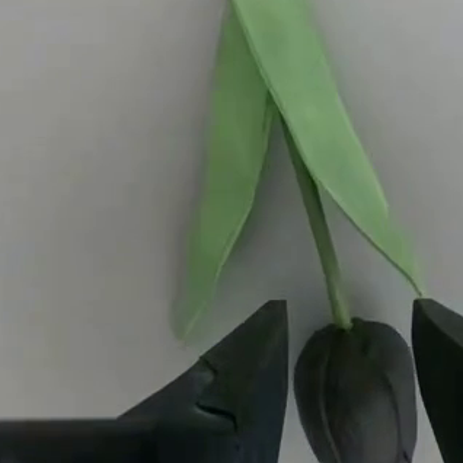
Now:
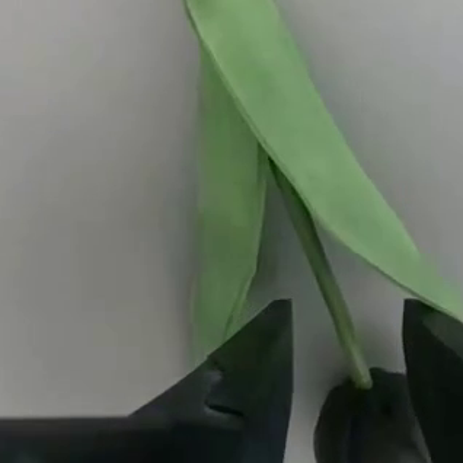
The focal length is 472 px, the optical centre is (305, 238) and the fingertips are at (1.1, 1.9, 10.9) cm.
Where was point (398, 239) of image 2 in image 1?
[373, 194]
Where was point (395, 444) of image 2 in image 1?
[372, 384]
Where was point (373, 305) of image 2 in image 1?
[356, 262]
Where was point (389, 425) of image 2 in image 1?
[367, 365]
